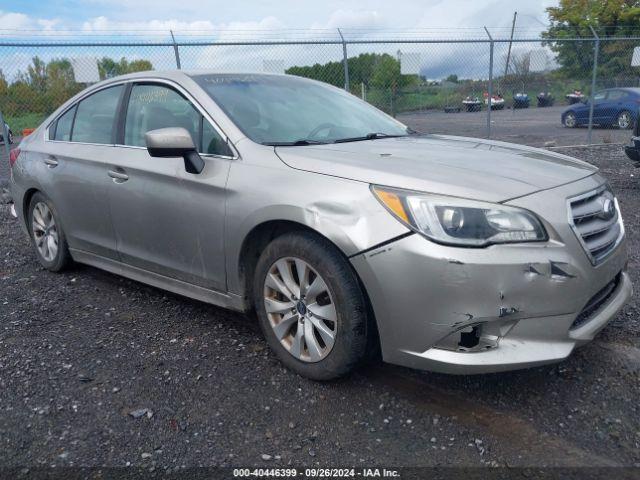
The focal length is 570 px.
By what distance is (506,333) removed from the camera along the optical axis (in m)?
2.41

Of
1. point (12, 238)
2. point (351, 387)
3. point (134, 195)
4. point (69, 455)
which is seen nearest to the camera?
point (69, 455)

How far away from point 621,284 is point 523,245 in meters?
0.93

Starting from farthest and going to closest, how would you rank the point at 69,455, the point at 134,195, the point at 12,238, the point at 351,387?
the point at 12,238 > the point at 134,195 > the point at 351,387 > the point at 69,455

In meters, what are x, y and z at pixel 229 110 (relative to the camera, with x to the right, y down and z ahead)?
(-0.53, -0.75, 3.33)

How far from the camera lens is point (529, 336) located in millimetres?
2426

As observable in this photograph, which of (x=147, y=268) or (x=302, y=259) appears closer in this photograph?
(x=302, y=259)

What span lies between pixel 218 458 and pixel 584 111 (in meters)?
19.2

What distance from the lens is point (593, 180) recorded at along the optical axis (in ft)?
9.72

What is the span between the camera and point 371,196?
8.38 feet

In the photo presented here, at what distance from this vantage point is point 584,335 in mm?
2547

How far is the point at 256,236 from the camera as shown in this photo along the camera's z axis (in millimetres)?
3016

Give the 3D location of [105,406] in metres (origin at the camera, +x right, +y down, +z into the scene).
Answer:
(-1.04, 0.80, 2.77)

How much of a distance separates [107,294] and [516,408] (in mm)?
3048

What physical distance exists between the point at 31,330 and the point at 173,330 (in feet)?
3.10

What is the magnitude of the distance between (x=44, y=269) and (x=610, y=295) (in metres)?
4.39

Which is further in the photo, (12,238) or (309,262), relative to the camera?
(12,238)

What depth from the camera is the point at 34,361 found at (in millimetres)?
3256

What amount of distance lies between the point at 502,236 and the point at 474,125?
1328 cm

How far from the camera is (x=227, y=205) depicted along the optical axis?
3.05 metres

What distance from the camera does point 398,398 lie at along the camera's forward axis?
2770 mm

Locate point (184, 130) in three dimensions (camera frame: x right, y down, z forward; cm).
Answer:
(-74, -60, 312)

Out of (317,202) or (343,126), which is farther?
(343,126)
